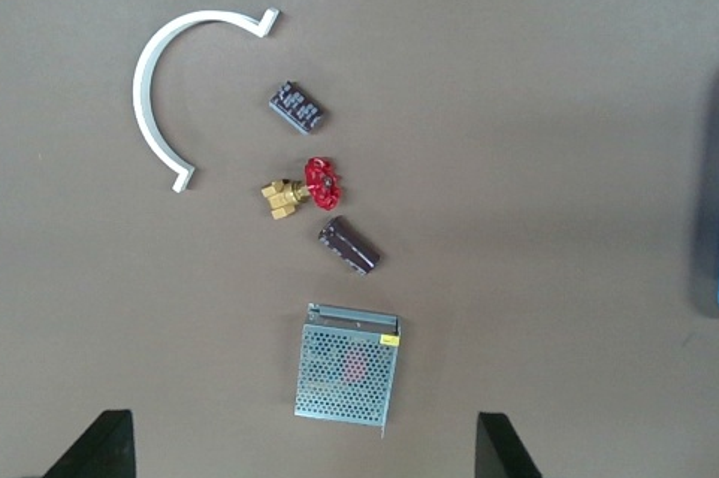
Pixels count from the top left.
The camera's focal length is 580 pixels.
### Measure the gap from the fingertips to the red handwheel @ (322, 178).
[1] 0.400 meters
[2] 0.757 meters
[1] 0.400 meters

